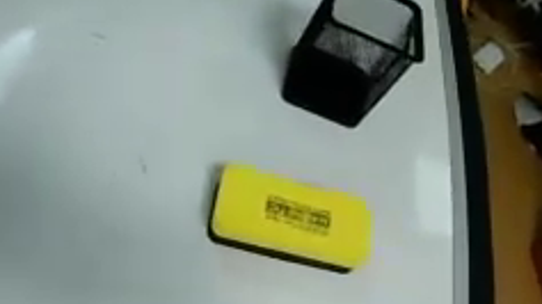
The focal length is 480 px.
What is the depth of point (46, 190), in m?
0.30
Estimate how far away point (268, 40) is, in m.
0.41
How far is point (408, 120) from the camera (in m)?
0.43
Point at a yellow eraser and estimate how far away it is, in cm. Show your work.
Location: (273, 216)
Endpoints: (215, 199), (370, 241)
Span in the image = sqrt((370 - 215)^2 + (241 - 199)^2) = 161 px
Actual span ≈ 11.0 cm
Distance = focal length * actual span / span in the image = 480 * 11.0 / 161 = 32.8 cm
